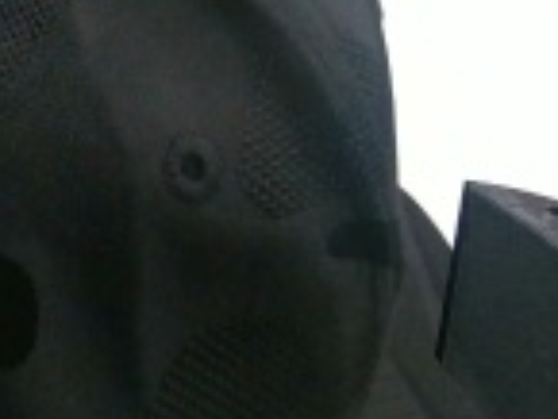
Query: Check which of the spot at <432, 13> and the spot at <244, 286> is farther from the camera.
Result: the spot at <432, 13>
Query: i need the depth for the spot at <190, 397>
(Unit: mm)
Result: 118 millimeters
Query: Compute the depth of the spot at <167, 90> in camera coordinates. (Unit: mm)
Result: 110 millimeters
